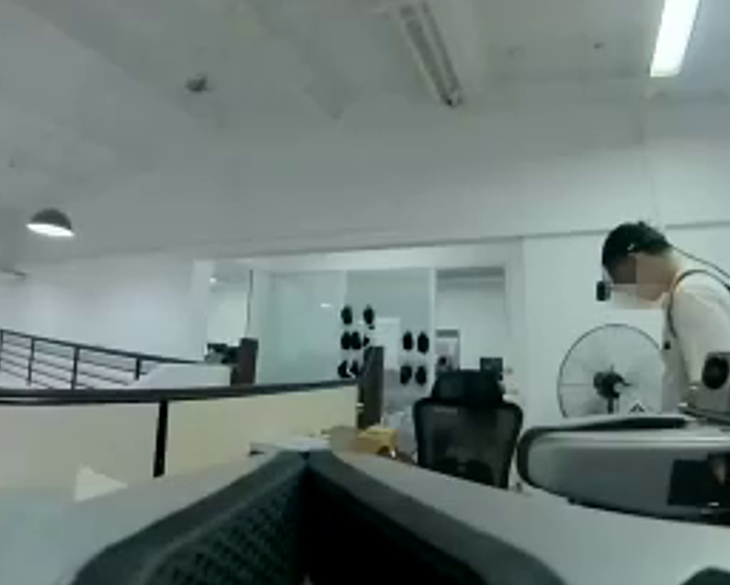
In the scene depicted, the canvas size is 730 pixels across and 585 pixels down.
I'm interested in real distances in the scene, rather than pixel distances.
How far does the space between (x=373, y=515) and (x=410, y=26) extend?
3294mm

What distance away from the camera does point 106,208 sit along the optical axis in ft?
16.589

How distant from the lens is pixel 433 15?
2555mm

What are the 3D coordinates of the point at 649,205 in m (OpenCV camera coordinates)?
(2.207, -0.611, 3.043)

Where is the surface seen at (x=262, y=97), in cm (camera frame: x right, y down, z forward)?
(-99.0, -195.0, 390.2)

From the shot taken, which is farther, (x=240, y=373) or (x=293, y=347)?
(x=293, y=347)

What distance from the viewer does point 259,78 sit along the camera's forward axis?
358.1 cm

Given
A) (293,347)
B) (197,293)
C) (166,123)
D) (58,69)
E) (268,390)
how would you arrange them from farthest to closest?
1. (293,347)
2. (197,293)
3. (166,123)
4. (58,69)
5. (268,390)

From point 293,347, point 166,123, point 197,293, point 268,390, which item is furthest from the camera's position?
point 293,347

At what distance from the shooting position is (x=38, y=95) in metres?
3.331

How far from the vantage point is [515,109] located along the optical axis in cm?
352.0

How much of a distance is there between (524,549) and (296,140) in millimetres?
4513

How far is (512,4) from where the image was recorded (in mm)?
2571

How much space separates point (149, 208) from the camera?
15.640ft

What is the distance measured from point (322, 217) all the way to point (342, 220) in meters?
0.212

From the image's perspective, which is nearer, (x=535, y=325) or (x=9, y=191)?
(x=535, y=325)

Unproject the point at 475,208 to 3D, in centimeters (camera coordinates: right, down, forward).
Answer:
(93.2, -68.4, 352.0)

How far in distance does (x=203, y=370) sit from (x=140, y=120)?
2.838 metres

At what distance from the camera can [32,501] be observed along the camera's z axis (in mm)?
877

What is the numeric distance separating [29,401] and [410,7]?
3.037 m

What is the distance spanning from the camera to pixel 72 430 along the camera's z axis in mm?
1099

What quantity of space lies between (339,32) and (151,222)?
320.5 cm

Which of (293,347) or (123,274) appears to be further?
(293,347)
